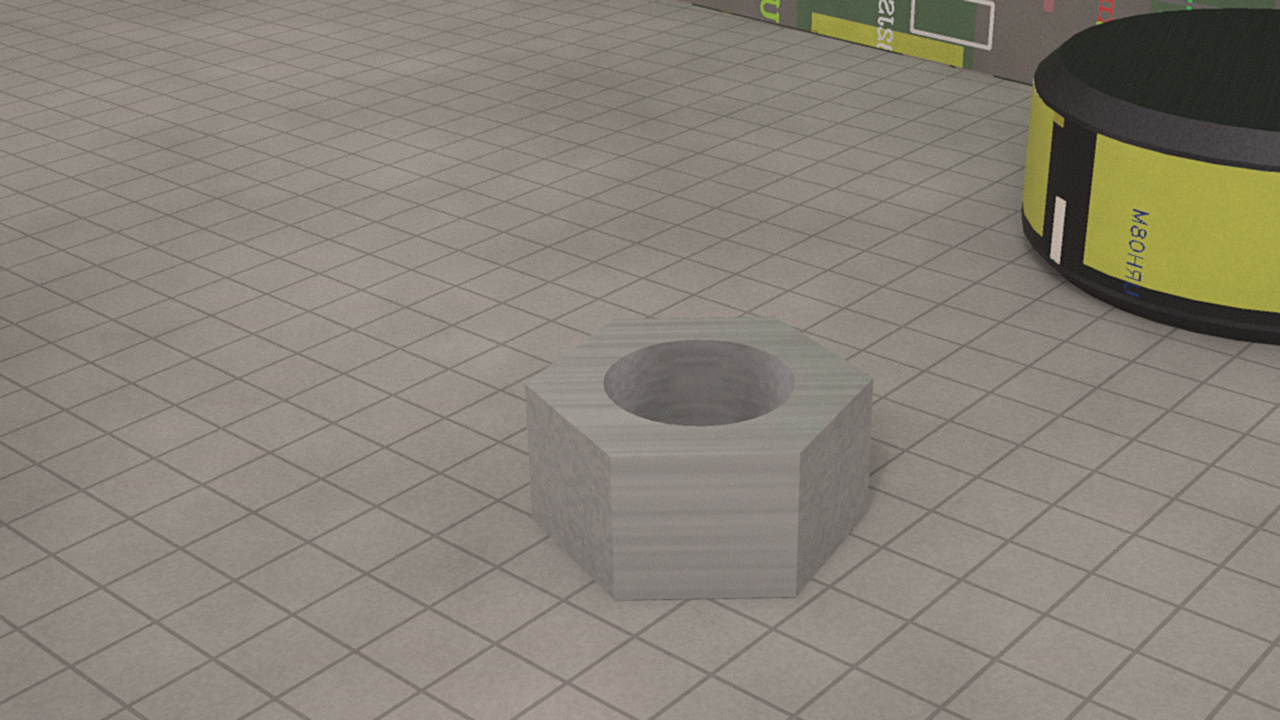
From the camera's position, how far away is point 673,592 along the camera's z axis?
0.202m

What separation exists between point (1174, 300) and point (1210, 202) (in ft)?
0.058

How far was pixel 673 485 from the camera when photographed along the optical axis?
0.641 ft

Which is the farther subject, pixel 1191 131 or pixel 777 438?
pixel 1191 131

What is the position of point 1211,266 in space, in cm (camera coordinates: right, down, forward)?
(8.9, -1.5, 25.9)

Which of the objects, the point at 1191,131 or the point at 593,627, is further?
the point at 1191,131

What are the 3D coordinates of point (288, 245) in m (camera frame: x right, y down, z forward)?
(-0.066, -0.021, 0.309)

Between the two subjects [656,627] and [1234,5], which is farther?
[1234,5]

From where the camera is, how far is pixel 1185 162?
0.255 meters

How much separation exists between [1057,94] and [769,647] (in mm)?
127

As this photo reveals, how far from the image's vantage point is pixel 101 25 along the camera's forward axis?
458mm

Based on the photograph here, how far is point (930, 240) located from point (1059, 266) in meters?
0.030

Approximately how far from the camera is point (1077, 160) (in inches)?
10.71

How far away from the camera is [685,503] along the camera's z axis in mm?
197

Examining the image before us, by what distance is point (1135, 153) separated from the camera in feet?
0.855

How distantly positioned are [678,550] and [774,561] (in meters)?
0.012

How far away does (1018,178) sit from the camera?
1.099ft
